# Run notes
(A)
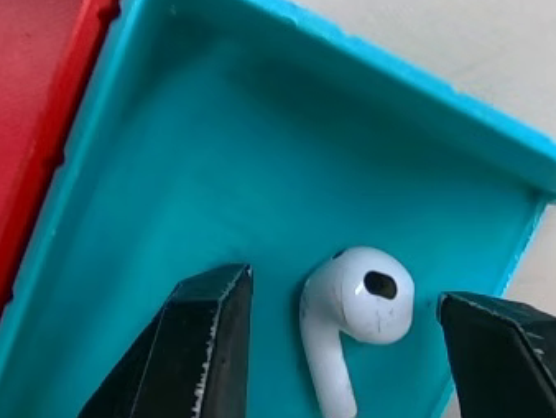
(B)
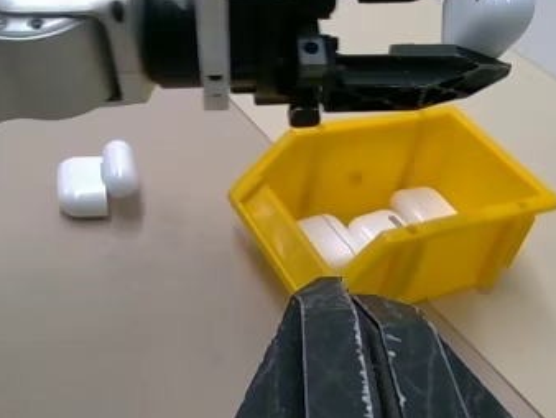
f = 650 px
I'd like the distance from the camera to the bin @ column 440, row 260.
Approx. 382 mm
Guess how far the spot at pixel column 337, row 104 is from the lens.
Approx. 263 mm
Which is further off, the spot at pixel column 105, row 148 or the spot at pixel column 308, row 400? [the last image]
The spot at pixel column 105, row 148
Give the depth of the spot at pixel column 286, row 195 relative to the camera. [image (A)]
Approx. 103 mm
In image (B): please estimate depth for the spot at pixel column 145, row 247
Approx. 413 mm
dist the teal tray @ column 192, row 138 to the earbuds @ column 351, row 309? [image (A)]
Approx. 35 mm
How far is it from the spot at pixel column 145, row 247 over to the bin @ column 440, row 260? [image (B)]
Approx. 183 mm
